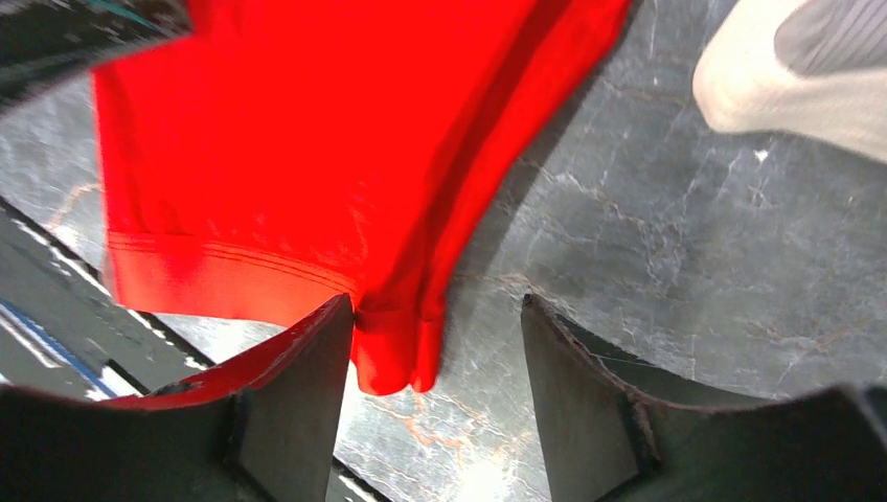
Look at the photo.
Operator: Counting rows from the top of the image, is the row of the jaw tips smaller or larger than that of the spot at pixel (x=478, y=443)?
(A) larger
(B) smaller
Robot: B
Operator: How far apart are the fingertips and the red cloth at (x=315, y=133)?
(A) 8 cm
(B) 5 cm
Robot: A
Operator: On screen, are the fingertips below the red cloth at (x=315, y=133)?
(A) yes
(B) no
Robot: A
